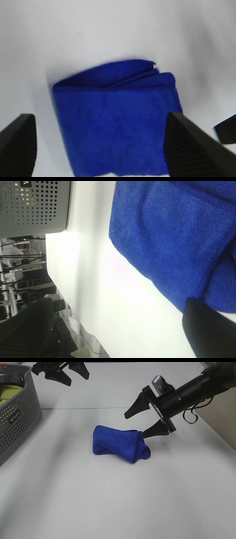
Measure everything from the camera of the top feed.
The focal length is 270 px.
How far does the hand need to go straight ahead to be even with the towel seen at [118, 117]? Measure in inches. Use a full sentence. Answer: To be level with the towel seen at [118, 117], the gripper must still advance 7.3 in.
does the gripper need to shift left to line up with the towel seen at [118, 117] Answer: no
